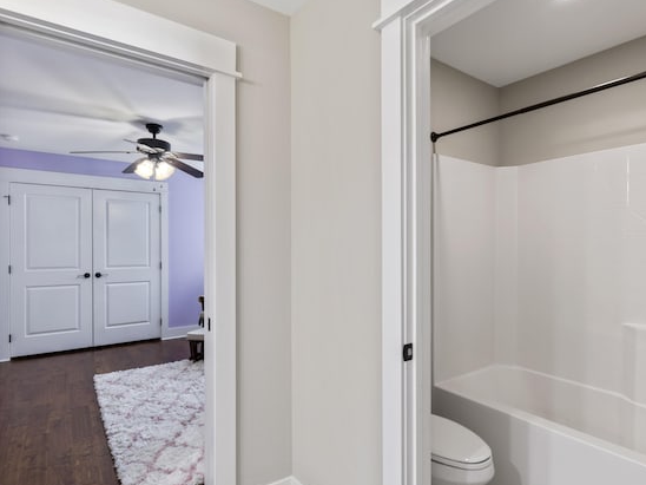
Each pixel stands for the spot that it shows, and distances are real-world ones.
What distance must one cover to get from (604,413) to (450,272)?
46.3 inches

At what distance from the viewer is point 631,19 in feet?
6.44

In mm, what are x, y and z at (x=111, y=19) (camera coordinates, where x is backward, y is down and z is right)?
(-1450, -842, -801)

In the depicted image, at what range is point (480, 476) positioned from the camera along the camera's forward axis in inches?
60.0

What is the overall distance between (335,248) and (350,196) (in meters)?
0.24

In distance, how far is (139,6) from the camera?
152 cm

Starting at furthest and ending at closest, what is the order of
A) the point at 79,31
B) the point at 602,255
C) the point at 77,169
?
the point at 77,169
the point at 602,255
the point at 79,31

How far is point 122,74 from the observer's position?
103 inches

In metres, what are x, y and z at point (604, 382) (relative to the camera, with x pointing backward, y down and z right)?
(-2.25, 0.82, 1.64)

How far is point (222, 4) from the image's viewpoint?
5.66 feet

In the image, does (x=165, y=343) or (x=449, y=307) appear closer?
(x=449, y=307)

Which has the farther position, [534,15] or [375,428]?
[534,15]

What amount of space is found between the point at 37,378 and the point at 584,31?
202 inches

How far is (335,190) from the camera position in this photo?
166cm

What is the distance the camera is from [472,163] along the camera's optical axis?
251 cm

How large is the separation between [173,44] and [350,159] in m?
0.87

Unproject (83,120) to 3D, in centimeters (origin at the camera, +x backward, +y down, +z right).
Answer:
(-355, -113, -223)

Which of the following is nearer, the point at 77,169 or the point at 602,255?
the point at 602,255

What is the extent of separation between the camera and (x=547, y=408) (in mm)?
2444

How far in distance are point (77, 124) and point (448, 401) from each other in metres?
3.94

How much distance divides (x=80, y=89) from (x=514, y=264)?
11.1 ft

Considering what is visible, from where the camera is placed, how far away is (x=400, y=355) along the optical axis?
1316 mm

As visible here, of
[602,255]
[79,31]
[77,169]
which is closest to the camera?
[79,31]
